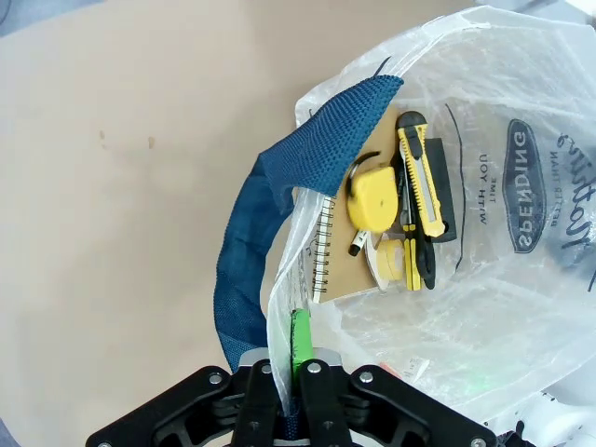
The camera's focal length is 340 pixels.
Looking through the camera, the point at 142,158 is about 32.8 centimetres away.
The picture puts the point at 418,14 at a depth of 37.2 centimetres.
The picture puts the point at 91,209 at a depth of 32.2 centimetres.
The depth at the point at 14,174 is 29.1 centimetres.
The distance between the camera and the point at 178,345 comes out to 36.6 centimetres.
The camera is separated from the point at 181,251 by 35.2 centimetres.
